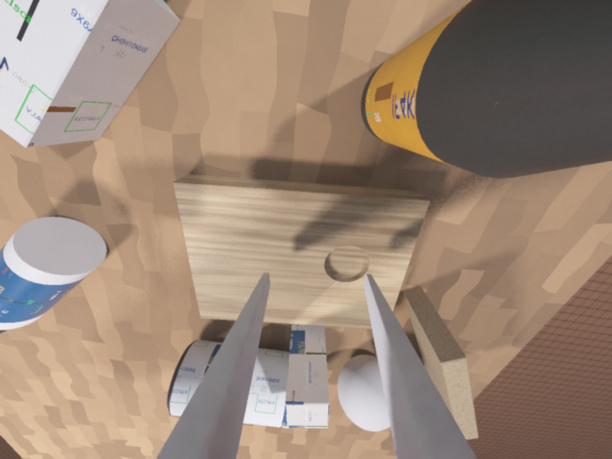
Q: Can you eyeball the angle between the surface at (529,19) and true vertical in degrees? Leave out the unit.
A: 22
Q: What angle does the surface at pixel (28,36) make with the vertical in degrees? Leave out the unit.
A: 90
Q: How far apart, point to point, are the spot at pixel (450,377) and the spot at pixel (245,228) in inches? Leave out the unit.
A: 7.3
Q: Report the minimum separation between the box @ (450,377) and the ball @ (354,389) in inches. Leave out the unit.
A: 1.4
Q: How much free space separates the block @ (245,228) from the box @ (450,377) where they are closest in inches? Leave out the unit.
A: 0.6
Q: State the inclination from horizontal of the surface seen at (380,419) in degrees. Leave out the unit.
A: 20
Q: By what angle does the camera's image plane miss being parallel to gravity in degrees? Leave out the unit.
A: 63
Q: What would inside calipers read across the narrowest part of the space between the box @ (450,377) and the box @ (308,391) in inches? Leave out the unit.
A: 3.3
